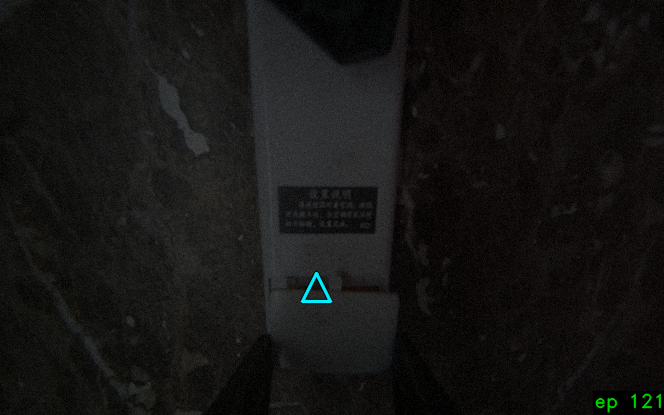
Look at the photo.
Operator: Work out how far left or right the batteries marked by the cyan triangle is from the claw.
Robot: Left: 0.4cm.
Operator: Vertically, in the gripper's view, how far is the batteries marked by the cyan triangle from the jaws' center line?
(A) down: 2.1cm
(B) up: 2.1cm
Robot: (B)
